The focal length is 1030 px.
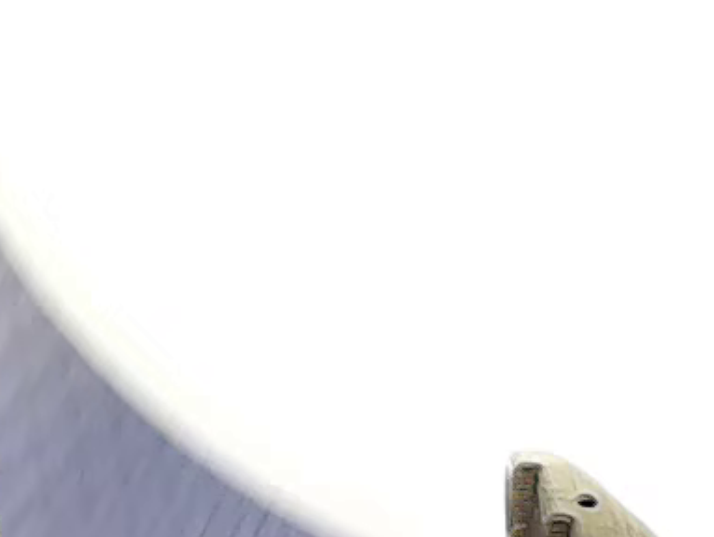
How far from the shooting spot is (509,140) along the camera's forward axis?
19.2 centimetres

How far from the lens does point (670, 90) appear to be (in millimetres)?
180

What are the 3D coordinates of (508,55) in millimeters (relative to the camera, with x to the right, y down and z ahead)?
(28, -40, 187)

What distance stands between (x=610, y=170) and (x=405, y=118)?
4.0cm

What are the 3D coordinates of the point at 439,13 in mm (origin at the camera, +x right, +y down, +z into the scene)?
(15, -48, 188)

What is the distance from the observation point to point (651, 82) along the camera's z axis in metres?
0.181

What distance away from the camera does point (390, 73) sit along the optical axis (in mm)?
193

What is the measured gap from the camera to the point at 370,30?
19.2cm

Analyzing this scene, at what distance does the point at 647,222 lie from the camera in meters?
0.189

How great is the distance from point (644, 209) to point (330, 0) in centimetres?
7.2

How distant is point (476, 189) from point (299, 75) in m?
0.041

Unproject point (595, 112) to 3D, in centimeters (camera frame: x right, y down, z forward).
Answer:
(4.4, -2.9, 18.5)

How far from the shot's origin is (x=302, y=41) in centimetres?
19.4

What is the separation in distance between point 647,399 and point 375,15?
92 millimetres

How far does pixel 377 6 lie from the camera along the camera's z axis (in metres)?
0.190

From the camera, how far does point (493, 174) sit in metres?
0.194
